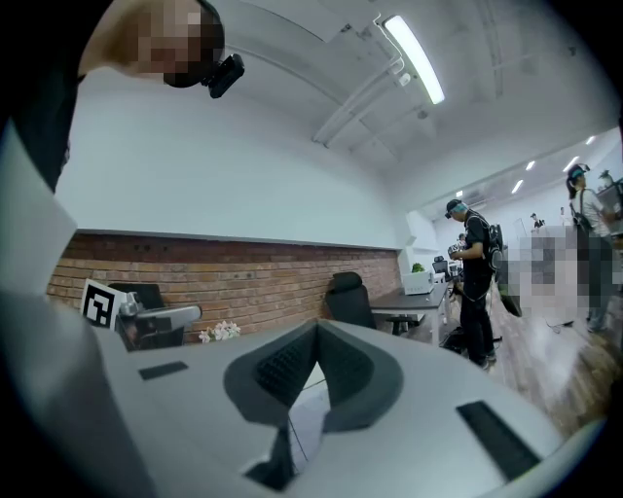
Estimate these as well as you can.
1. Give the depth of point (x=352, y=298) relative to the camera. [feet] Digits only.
4.4
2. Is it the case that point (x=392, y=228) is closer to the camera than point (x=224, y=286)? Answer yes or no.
no
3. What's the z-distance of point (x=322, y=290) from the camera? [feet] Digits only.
4.3
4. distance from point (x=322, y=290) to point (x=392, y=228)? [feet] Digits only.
6.1
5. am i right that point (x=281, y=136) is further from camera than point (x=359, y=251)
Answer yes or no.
no
